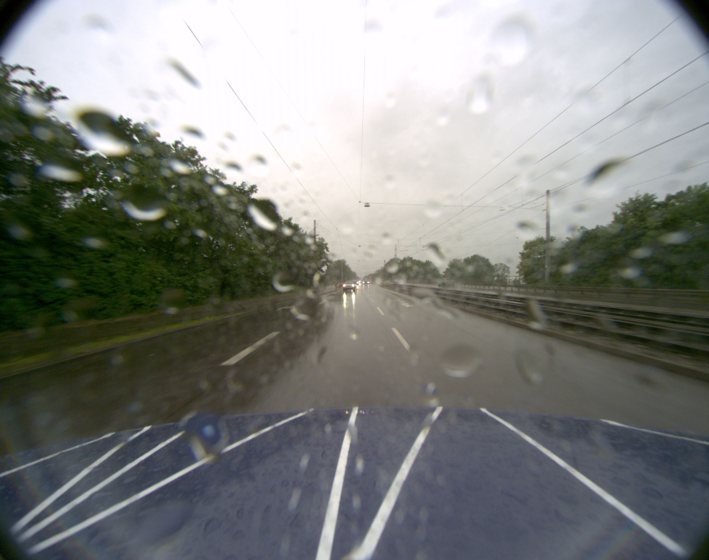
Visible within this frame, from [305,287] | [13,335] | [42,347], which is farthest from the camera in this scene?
[305,287]

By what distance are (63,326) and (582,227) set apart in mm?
39809

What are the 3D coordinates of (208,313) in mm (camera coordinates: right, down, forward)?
(-7451, 1576, 12626)

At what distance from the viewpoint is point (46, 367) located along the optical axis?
16.2 feet

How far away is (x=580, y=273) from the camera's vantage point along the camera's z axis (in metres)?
25.9

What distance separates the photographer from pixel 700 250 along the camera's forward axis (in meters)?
17.3

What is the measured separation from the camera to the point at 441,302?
14500 millimetres

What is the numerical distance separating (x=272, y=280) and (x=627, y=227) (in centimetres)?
3177

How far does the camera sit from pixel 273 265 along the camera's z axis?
22.1m

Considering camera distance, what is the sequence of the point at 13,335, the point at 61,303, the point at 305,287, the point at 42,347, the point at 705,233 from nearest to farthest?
the point at 42,347, the point at 13,335, the point at 61,303, the point at 705,233, the point at 305,287

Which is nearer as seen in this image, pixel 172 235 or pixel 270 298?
pixel 172 235

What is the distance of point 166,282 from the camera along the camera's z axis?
43.1 feet

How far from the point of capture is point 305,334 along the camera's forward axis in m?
7.86

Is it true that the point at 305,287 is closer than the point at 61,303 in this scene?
No

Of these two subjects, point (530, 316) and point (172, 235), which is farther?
point (172, 235)

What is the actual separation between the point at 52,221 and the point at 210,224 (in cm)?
761

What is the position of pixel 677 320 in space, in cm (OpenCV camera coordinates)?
(1035, 122, 802)

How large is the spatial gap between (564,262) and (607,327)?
28155 millimetres

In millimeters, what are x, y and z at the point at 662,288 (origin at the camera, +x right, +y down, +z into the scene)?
(23441, 419, 19012)

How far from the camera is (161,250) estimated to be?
1354 centimetres

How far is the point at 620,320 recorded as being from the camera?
767cm

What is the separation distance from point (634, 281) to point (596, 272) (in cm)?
427

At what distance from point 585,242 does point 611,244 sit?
4136mm
